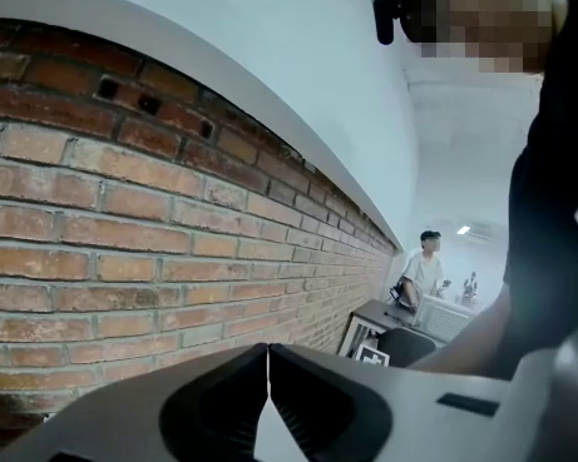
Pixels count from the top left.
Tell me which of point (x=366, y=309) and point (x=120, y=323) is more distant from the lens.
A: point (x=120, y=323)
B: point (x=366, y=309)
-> B
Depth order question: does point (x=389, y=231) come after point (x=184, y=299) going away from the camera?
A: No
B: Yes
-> B
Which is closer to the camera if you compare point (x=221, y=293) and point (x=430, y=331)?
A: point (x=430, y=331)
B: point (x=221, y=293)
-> B
